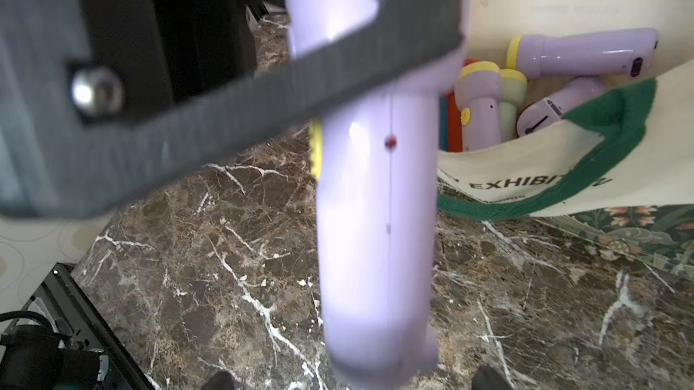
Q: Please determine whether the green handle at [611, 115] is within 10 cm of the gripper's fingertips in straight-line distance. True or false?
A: false
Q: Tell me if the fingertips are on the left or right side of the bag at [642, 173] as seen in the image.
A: left
